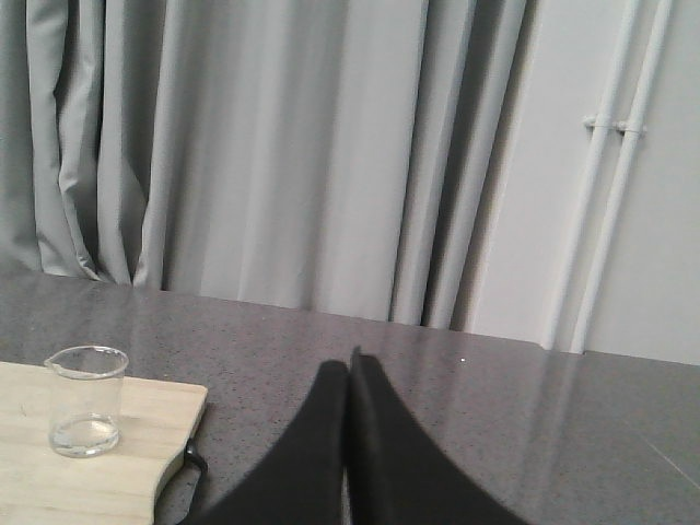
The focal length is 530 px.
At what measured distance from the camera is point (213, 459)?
414mm

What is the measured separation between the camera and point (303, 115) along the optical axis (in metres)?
0.77

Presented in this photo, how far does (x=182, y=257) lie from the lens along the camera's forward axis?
815mm

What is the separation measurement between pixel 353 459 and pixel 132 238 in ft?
2.51

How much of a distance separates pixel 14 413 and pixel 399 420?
1.363ft

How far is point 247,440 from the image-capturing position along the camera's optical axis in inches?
17.59

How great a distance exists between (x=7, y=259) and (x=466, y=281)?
680 millimetres

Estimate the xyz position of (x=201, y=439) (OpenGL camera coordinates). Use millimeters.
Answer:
(-124, -153, -438)

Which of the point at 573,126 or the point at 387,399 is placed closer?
the point at 387,399

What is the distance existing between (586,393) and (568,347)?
17.3cm

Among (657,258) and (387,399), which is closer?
(387,399)

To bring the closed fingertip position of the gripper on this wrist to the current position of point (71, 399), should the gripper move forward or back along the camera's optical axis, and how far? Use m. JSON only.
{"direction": "forward", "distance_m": 0.238}

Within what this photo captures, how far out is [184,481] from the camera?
381 mm

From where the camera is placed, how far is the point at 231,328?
688mm

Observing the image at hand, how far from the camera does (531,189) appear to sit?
0.81 meters

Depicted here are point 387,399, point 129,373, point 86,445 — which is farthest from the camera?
point 129,373

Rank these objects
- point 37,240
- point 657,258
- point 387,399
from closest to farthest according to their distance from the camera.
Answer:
point 387,399
point 37,240
point 657,258

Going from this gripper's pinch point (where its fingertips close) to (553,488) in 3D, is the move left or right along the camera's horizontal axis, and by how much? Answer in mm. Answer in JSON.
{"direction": "right", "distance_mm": 167}

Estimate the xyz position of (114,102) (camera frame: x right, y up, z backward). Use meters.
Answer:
(-0.321, 0.199, -0.723)

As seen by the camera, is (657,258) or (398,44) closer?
(398,44)

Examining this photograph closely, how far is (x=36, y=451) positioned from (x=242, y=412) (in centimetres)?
17.0

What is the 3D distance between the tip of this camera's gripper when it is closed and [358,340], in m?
0.61

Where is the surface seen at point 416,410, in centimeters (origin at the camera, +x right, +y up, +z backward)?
(6.4, -16.3, -54.9)

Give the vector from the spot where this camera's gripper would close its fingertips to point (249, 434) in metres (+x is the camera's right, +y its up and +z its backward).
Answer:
(-0.089, -0.124, -0.338)

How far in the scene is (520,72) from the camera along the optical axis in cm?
79.3

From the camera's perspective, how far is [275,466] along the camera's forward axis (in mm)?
74

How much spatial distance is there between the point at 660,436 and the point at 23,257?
2.792ft
